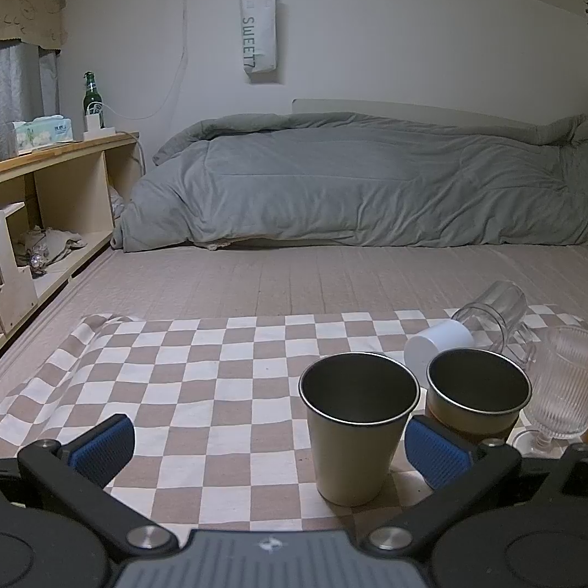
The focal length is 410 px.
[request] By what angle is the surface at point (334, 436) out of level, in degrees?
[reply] 81°
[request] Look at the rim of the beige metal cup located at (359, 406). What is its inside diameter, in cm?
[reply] 7.7 cm
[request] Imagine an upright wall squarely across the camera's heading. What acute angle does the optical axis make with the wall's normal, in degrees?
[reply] 25°
